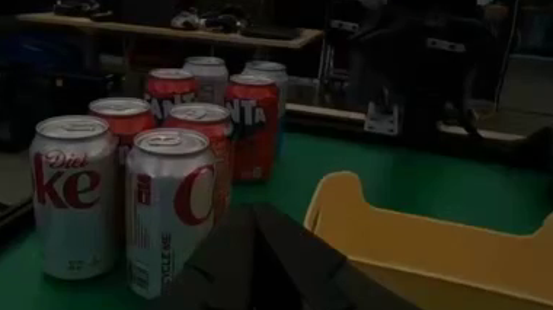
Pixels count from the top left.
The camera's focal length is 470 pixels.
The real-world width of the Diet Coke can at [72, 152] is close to 0.059 metres.
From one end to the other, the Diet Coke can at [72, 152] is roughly 0.127 metres.
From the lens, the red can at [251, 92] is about 0.557 metres away.
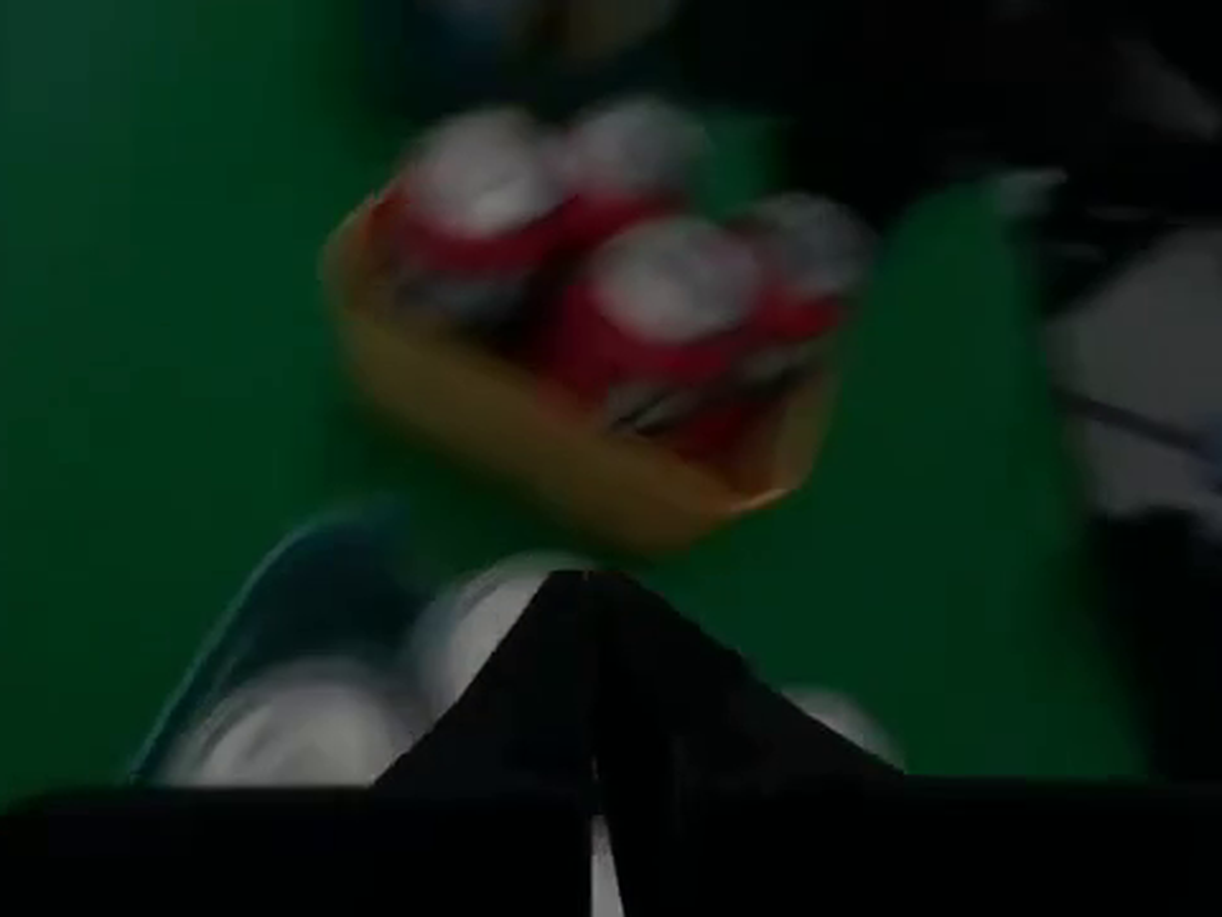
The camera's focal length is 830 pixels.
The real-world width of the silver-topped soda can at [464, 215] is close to 0.060 metres.
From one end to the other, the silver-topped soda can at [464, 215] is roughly 0.086 metres.
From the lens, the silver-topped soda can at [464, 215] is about 0.281 metres away.
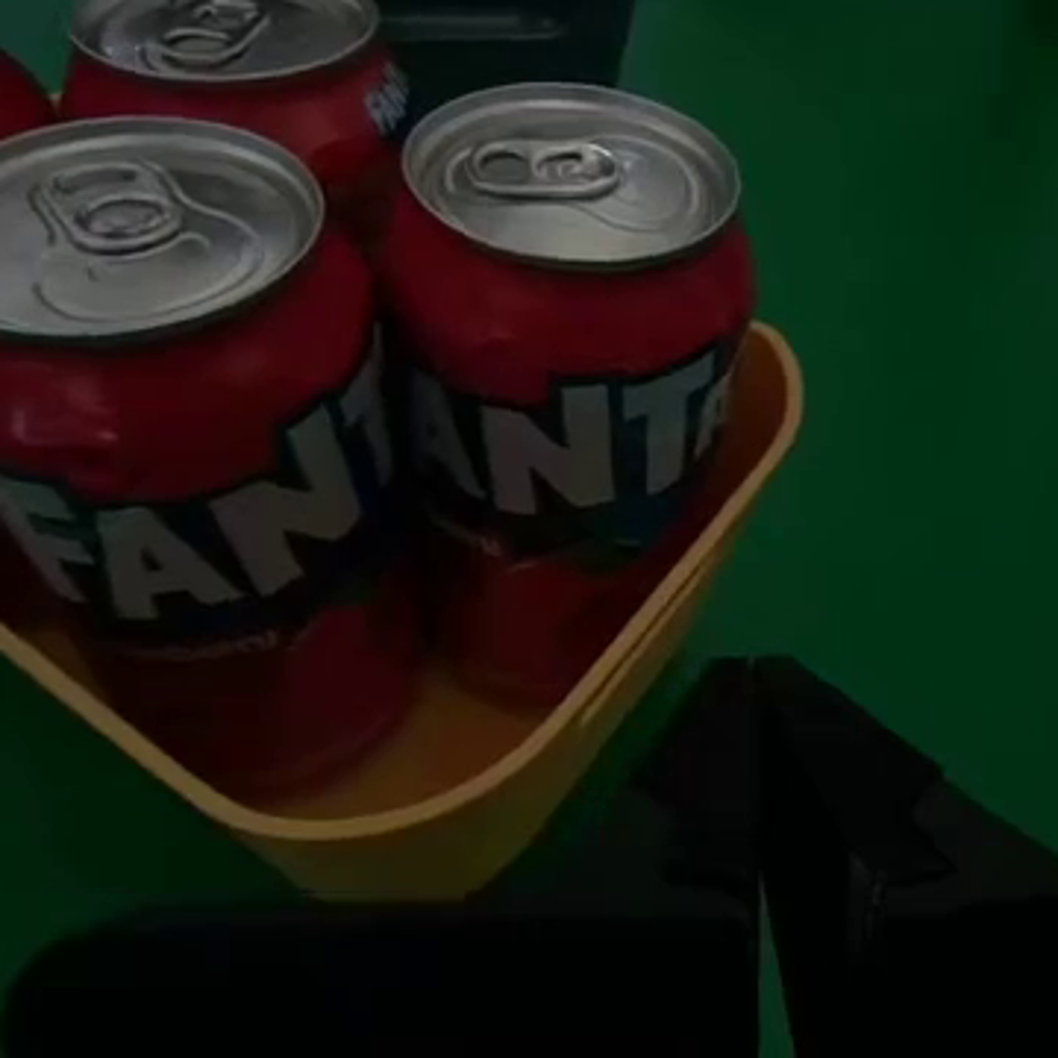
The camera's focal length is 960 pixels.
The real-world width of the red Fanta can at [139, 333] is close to 0.060 metres.
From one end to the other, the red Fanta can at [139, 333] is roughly 0.124 metres.
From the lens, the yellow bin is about 0.130 metres away.
